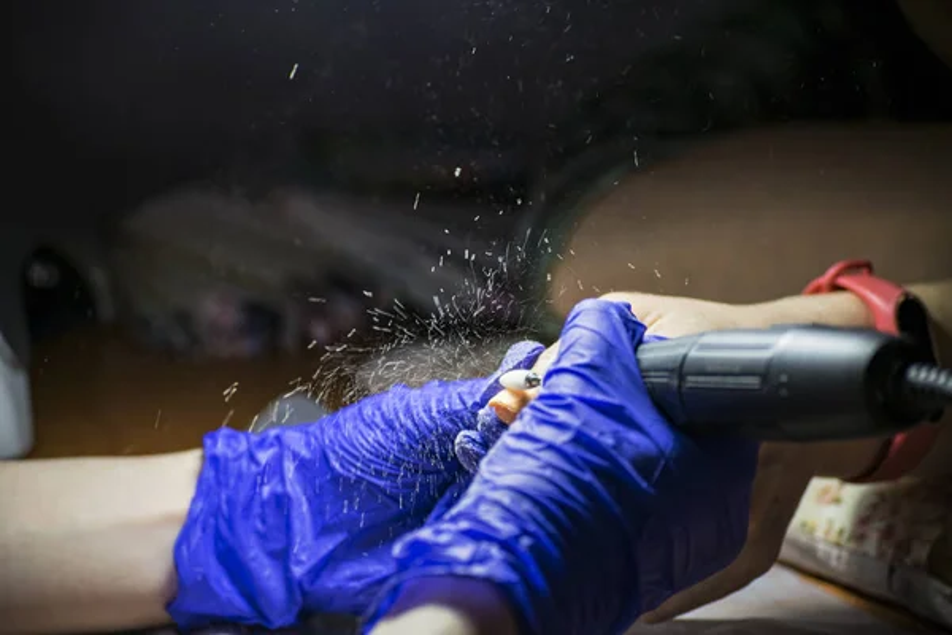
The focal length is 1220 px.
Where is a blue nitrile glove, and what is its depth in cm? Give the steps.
Position in the image: (321, 502)
Edge pixels: (168, 607), (540, 353)
Size in pixels = sqrt((540 - 168)**2 + (607 - 353)**2) = 450 px
Physical size ~ 19.0 cm
Distance from the camera = focal length * physical size / size in pixels = 1220 * 19.0 / 450 = 51.5 cm
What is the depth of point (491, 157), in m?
0.517
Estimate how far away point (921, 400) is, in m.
0.331
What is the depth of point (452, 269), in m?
0.488
